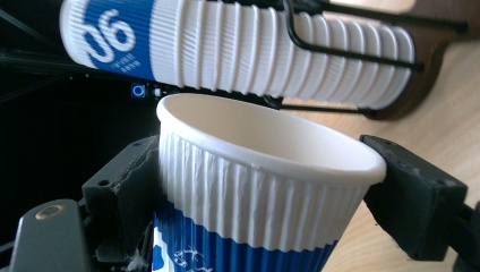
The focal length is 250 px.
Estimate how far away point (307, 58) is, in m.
0.201
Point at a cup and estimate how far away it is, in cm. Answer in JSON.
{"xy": [267, 176], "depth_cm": 5.4}
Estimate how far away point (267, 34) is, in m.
0.196
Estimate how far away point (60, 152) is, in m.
1.257
